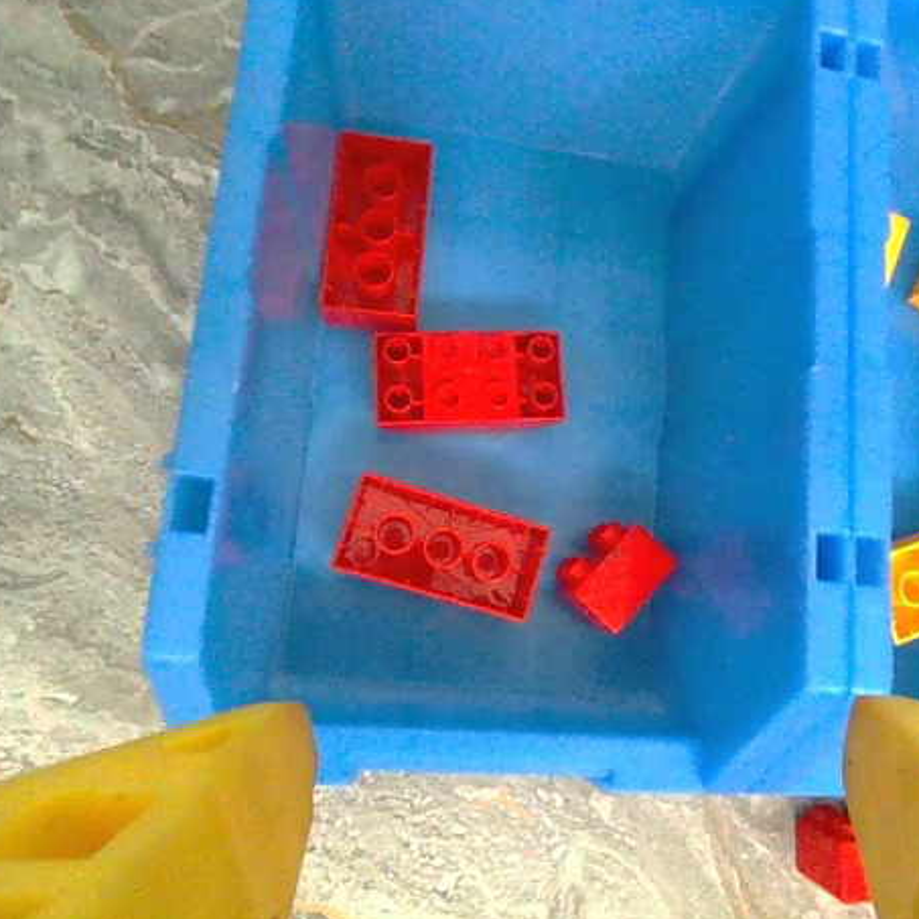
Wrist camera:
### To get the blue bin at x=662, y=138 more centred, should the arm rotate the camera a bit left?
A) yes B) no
B) no

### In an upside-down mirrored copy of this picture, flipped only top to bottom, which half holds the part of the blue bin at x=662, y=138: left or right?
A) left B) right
B) right

